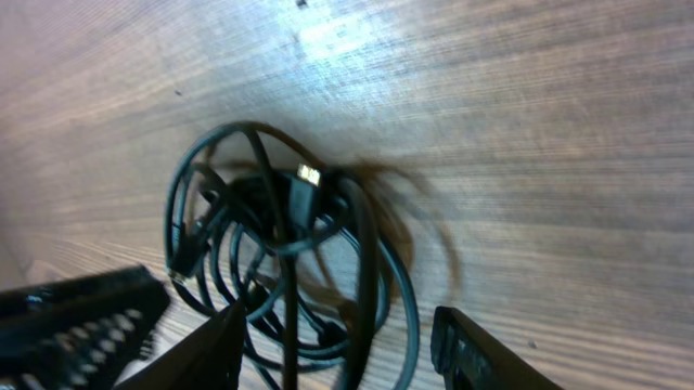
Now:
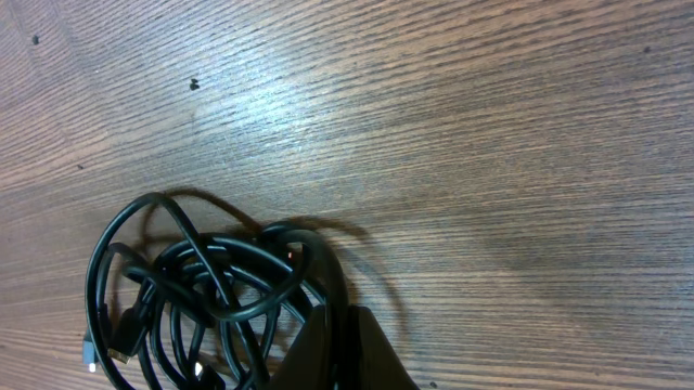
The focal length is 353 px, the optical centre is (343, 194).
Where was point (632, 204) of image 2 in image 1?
out of view
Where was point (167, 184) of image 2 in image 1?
[260, 112]
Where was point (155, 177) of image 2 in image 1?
[251, 104]
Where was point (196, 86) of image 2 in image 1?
[303, 1]
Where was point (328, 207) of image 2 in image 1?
[440, 143]
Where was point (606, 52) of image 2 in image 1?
out of view
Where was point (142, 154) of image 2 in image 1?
[239, 79]
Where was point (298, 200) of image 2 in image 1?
[406, 134]
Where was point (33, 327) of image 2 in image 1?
[132, 244]
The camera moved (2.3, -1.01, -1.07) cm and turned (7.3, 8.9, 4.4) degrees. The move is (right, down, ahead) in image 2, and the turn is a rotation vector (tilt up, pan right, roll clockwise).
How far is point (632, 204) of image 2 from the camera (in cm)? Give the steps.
Same point in image 1: out of view, so can't triangulate
Estimated depth ≈ 11.8 cm
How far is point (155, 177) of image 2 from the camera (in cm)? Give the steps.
Same point in image 1: (251, 104)
Lens distortion: small
With the camera's turn undone = (251, 104) rotated by (-7.3, -8.9, -4.4) degrees = (187, 157)
Shift in x = 187 − 155 = 32 px
Pixels from centre = 187 − 343 = -156 px
Depth = (focal length × move right − pixels from centre × move ahead) ÷ shift = (353 × 2.3 − (-156) × (-1.07)) ÷ 32 = (811.9 − 166.92) ÷ 32 = 644.98 ÷ 32 = 20.2 cm
